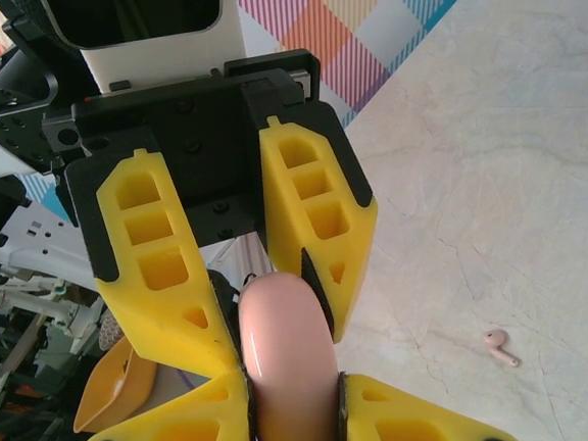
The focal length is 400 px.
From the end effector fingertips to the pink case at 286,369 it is 16 mm.
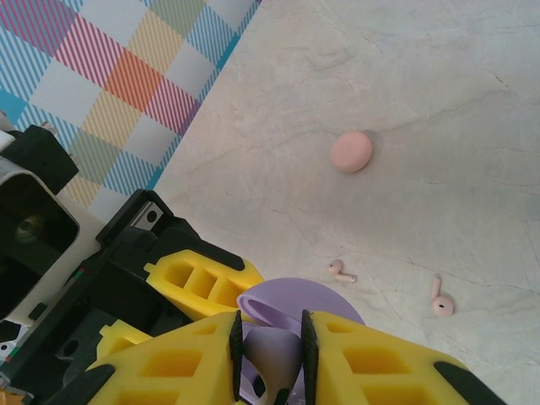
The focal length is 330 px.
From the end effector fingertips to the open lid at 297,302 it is 13 mm.
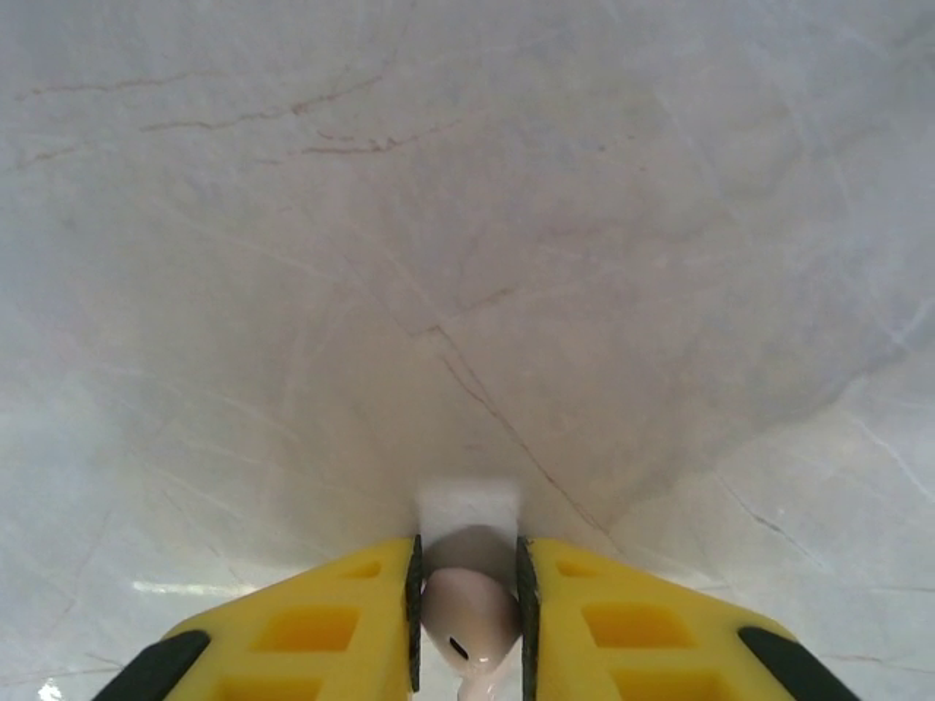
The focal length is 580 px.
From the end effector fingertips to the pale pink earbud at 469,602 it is 6 mm.
